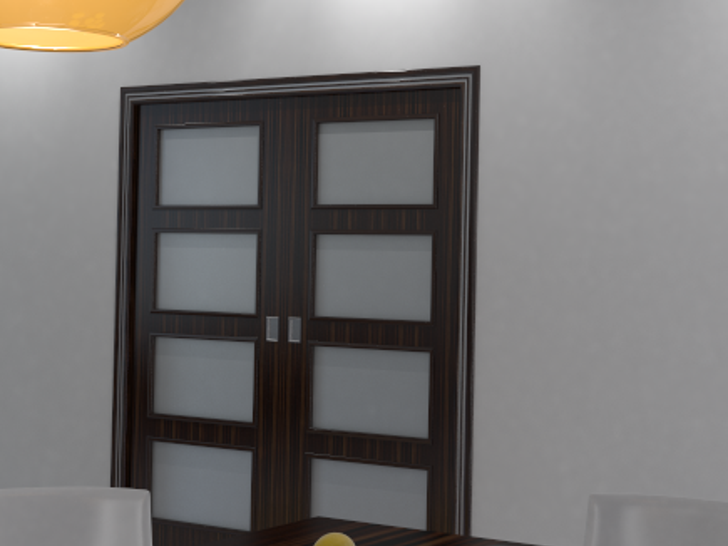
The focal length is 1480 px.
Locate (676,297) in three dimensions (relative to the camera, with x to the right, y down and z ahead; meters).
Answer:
(1.08, 0.08, 5.19)

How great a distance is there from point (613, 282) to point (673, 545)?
2.12 m

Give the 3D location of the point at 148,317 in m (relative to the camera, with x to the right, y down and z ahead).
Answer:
(-0.94, 0.19, 6.43)

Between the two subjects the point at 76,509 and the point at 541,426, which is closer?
the point at 76,509

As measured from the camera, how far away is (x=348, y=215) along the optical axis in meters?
5.91

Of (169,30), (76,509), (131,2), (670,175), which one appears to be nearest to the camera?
(131,2)

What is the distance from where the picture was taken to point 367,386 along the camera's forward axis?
588 centimetres

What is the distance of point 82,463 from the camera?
260 inches

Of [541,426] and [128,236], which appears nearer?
[541,426]

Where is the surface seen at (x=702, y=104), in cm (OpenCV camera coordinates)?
(116, -58, 515)

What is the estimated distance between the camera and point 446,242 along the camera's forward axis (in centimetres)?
568

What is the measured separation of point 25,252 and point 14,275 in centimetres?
13

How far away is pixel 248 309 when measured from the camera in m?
6.18

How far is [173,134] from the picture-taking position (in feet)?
21.0

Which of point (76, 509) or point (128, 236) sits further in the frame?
point (128, 236)

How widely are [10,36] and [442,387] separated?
164 inches

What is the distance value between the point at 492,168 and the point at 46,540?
111 inches

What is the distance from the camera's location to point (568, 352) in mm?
5400

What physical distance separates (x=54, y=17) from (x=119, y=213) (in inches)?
201

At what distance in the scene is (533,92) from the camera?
5.48 metres

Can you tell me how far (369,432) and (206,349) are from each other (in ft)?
2.82

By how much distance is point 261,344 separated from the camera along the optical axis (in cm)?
612

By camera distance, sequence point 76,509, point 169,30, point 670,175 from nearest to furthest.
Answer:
point 76,509 → point 670,175 → point 169,30
